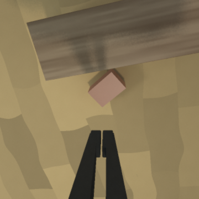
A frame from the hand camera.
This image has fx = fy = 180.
In this photo, of the block located at <107, 88> and pixel <181, 142>, the more distant one is pixel <181, 142>.
In camera coordinates, pixel <141, 58> has a depth of 15.3 centimetres.
Pixel <70, 94> is at a depth of 25.9 centimetres.
A string stretched from pixel <33, 167> to the block located at <107, 88> would measure 21.0 centimetres.
Looking through the camera, pixel <9, 177> is about 33.5 centimetres away.
From pixel <181, 142> to pixel <23, 126> it is 25.4 centimetres.
The camera is separated from pixel <38, 103> by 26.9 centimetres.
